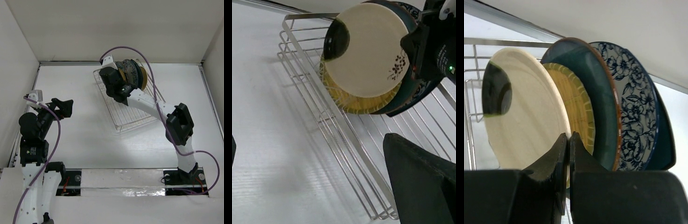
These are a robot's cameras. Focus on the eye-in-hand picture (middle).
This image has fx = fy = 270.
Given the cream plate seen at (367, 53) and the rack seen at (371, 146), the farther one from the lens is the rack.
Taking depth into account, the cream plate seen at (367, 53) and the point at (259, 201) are 11.7 inches apart.
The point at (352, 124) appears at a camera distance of 22.4 inches.
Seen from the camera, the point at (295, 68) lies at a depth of 22.4 inches.
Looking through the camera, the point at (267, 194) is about 15.9 inches away.
